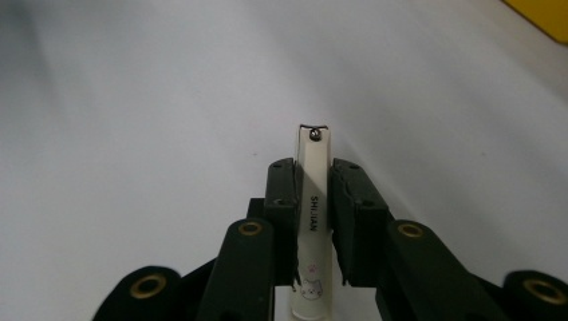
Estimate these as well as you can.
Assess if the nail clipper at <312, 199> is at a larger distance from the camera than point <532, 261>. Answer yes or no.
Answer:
No.
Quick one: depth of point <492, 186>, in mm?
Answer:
126 mm.
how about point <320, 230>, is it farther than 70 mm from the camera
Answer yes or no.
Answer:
Yes.
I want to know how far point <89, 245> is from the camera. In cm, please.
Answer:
14.2 cm.
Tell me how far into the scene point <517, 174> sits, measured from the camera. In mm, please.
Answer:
126 mm.
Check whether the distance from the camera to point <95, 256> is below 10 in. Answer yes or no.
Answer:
Yes.
